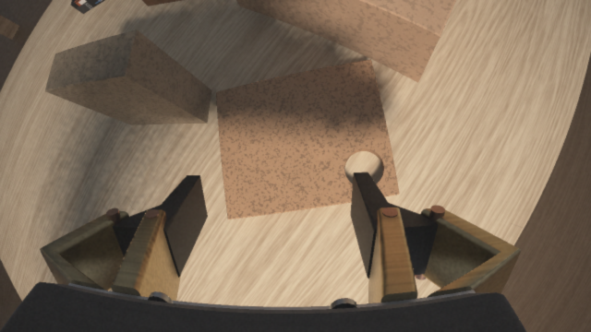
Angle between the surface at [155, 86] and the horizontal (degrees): 90°
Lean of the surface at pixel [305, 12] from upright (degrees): 0°
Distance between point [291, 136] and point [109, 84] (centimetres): 11 cm
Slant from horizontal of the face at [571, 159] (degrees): 0°
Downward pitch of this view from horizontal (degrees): 77°
